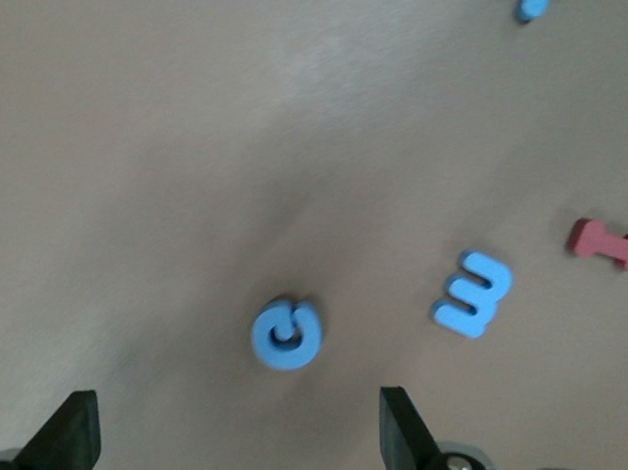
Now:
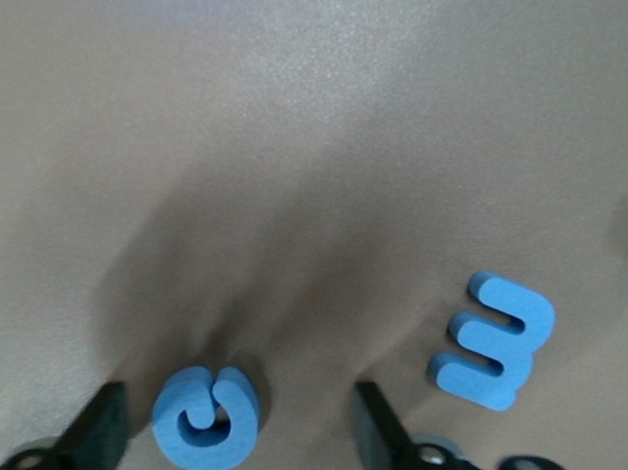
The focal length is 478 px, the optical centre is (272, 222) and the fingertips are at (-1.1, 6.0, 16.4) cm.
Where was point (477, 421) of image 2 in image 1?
[458, 346]
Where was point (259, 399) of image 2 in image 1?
[321, 322]
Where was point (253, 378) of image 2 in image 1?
[318, 309]
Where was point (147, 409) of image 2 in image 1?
[246, 325]
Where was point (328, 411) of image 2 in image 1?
[364, 335]
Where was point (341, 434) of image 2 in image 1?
[373, 351]
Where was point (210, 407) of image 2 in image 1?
[290, 326]
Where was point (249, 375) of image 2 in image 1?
[316, 307]
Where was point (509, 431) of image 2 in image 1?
[478, 354]
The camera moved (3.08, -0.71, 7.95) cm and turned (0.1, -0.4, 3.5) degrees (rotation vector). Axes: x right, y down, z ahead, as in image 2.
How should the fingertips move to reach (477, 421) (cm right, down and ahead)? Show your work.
Match in image 1: (458, 346)
Lens distortion: small
With the camera's turn undone = (458, 346) rotated by (-0.1, 0.4, -3.5) degrees = (469, 336)
Parallax in y = 336 - 421 = -85 px
Pixels from centre = 336 - 222 = 114 px
Depth = (focal length · move down - pixels from centre · move ahead) / parallax = (478 · (-0.71) - 114 · 7.95) / (-85) = (-339.38 - 906.3) / (-85) = -1245.68 / (-85) = 14.7 cm
Right of the camera = (x - centre x) · depth / focal length = (477 - 272) · 14.7 / 478 = 6.3 cm
Down from the camera = (y - centre y) · depth / focal length = (421 - 222) · 14.7 / 478 = 6.1 cm
From the fingertips = (right, down, depth) - fingertips = (6.3, 6.1, 14.7) - (-1.1, 6.0, 16.4) = (7.4, 0.1, -1.7) cm
Is that point where the fingertips would close? no
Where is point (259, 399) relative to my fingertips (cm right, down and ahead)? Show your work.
Match in image 1: (321, 322)
Lens distortion: small
With the camera's turn undone = (321, 322) rotated by (-0.1, 0.4, -3.5) degrees = (330, 320)
Parallax in y = 320 - 399 = -79 px
Pixels from centre = 320 - 222 = 98 px
Depth = (focal length · move down - pixels from centre · move ahead) / parallax = (478 · (-0.71) - 98 · 7.95) / (-79) = (-339.38 - 779.1) / (-79) = -1118.48 / (-79) = 14.2 cm
Right of the camera = (x - centre x) · depth / focal length = (259 - 272) · 14.2 / 478 = -0.4 cm
Down from the camera = (y - centre y) · depth / focal length = (399 - 222) · 14.2 / 478 = 5.3 cm
From the fingertips = (right, down, depth) - fingertips = (-0.4, 5.3, 14.2) - (-1.1, 6.0, 16.4) = (0.7, -0.7, -2.2) cm
Is that point where the fingertips would close? yes
